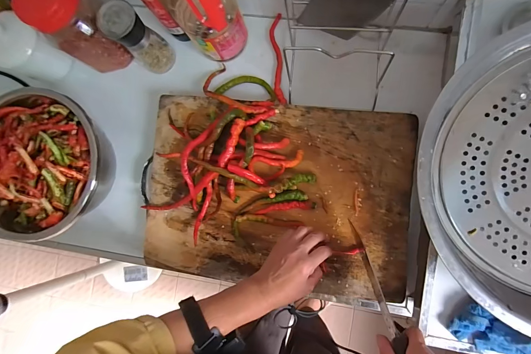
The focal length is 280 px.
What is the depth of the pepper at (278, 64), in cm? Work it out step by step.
Opposite edges: (276, 14), (281, 104)
True size: about 16.9 cm
Size in the image = sqrt((281 - 276)^2 + (104 - 14)^2) = 90 px
Distance = focal length * true size / size in the image = 280 * 16.9 / 90 = 52.6 cm
